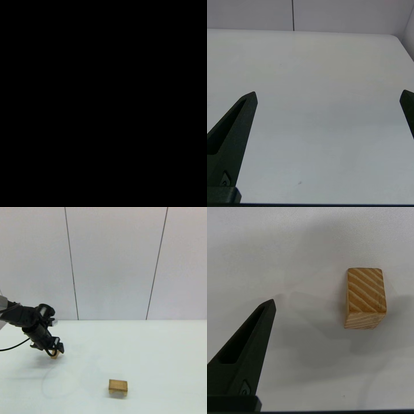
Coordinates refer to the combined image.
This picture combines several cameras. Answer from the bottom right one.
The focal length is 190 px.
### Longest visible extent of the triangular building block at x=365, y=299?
46mm

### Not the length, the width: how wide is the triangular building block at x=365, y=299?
26mm

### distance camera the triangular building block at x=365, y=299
121mm

